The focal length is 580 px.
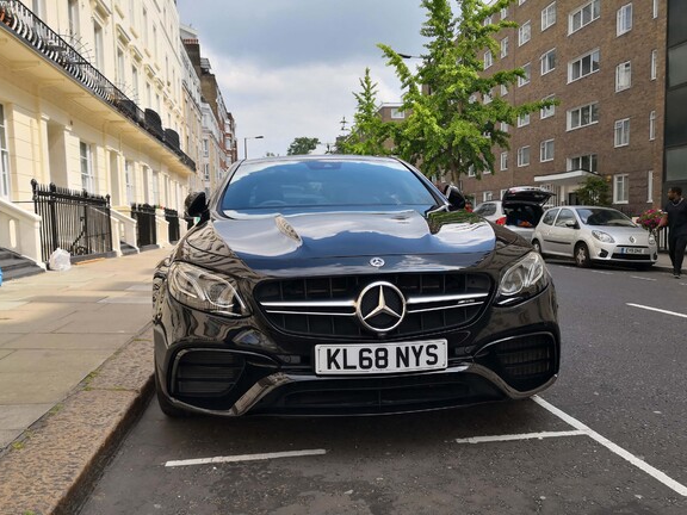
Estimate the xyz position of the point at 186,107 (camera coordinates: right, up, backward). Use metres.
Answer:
(-11.82, 11.28, -43.30)

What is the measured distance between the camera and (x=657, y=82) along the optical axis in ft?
75.3

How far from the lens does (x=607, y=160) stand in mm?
27851

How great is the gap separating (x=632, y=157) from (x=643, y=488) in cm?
2704

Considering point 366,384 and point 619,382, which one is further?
point 619,382

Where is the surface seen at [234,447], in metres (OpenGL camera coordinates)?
(-0.54, -0.94, -2.84)

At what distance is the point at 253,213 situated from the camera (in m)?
3.55

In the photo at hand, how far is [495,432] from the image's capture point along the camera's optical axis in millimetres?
2974

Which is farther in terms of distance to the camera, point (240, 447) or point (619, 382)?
point (619, 382)

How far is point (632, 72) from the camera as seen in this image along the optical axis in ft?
85.5

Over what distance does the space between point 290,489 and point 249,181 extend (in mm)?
2341

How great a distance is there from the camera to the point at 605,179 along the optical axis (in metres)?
27.1

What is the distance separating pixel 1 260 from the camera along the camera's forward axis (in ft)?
33.3

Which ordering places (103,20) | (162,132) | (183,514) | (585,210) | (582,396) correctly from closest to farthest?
(183,514)
(582,396)
(585,210)
(103,20)
(162,132)

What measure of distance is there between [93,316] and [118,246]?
11118 millimetres

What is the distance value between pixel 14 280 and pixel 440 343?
8.98 m

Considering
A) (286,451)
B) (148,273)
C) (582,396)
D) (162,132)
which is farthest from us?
(162,132)

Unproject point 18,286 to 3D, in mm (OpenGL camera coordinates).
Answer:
(-4878, -439, -8613)

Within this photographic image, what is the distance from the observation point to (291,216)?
337 centimetres

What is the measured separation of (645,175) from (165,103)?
25.4 metres

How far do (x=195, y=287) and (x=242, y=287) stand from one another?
0.85 ft

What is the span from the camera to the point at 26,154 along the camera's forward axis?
534 inches

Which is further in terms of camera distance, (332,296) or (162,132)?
(162,132)
